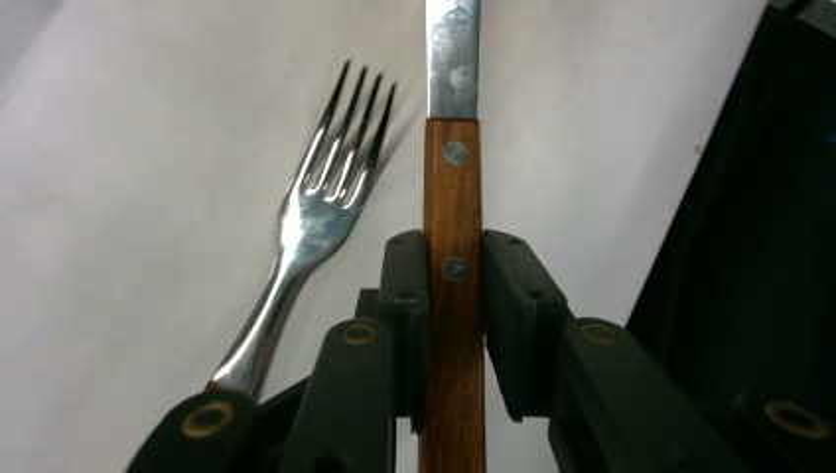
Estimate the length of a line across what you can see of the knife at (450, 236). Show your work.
Physical span ≈ 1.1 cm
Endpoints: (424, 236), (480, 236)
Span in pixels = 480 - 424 = 56 px
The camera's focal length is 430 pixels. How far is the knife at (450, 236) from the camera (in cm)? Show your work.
Depth = focal length × physical span / span in pixels = 430 × 1.1 / 56 = 8.4 cm
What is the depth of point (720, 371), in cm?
18.0
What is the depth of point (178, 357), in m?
0.132
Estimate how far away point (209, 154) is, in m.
0.141
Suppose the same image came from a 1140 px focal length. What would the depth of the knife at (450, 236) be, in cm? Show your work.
Depth = focal length × physical span / span in pixels = 1140 × 1.1 / 56 = 22.4 cm
